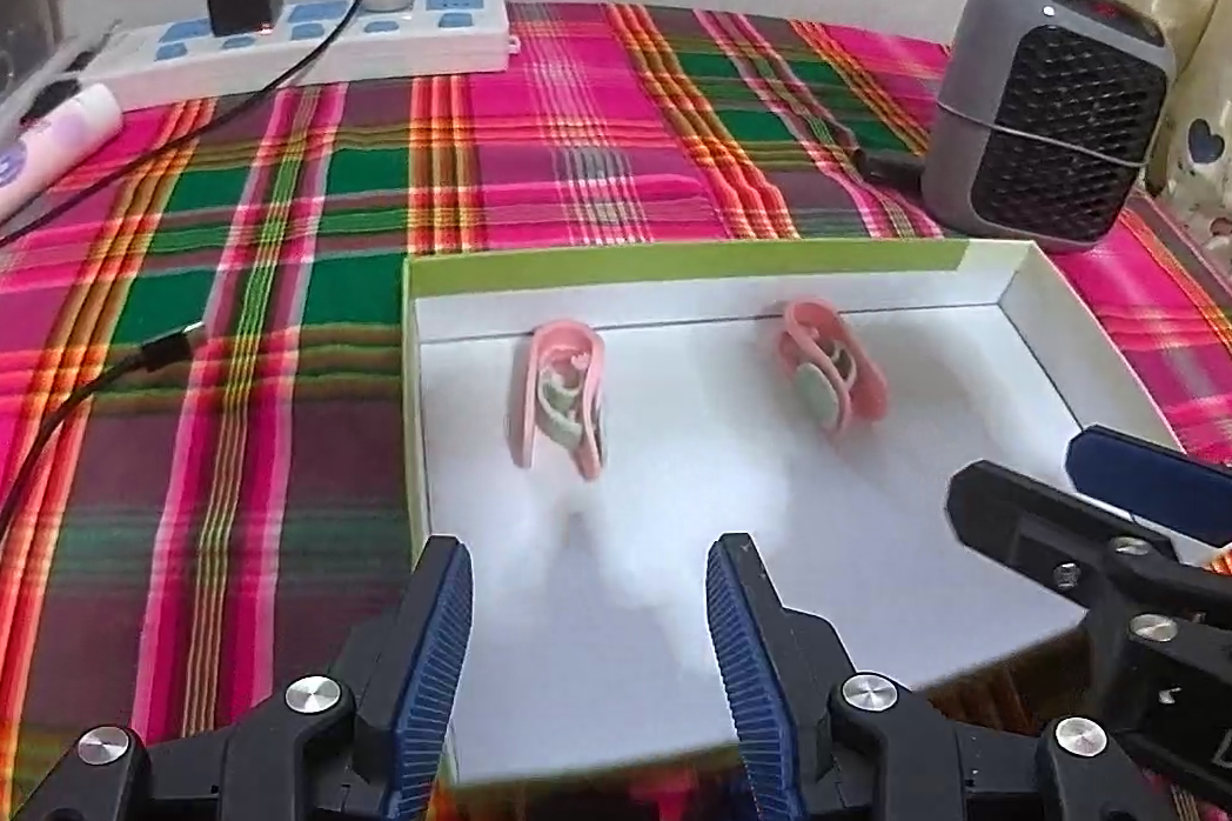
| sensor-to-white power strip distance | 13.8 inches |
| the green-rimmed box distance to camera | 6.4 inches |
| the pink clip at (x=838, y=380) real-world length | 1.8 inches |
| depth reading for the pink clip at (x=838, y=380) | 8.3 inches |
